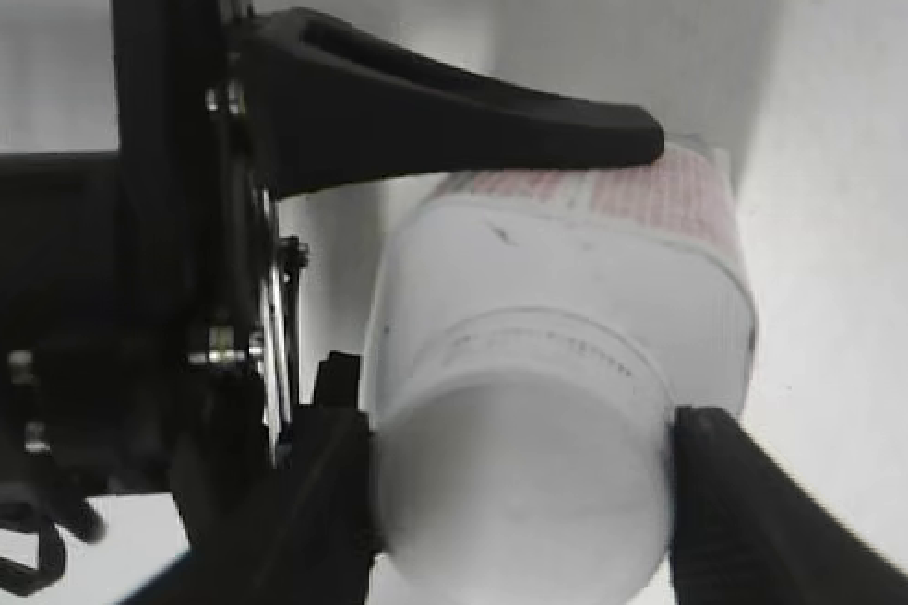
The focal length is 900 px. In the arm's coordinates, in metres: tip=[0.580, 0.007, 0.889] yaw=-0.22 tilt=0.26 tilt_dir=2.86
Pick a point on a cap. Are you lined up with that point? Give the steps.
Cap: at (519, 515)
Where the gripper would land: (525, 477)
Gap right in the image ≈ 0.002 m
Gap up in the image ≈ 0.005 m, ignoring height (the point only appears below the landing spot because of the viewpoint)
Image right, in the arm's axes = (cos(yaw), sin(yaw)) = (cos(-0.22), sin(-0.22)) = (0.976, -0.218)
Image up, in the arm's axes = (-sin(yaw), cos(yaw)) = (0.218, 0.976)
Move = gap right × image right + gap up × image up = 0.002 × (0.976, -0.218) + 0.005 × (0.218, 0.976) = (0.003, 0.004) m
Target = tip + move = (0.580, 0.007) + (0.003, 0.004) = (0.583, 0.011) m
Length of the move = √(0.003² + 0.004²) = 0.005 m
Lined up (within 0.02 m)? 0.005 < 0.02, so yes
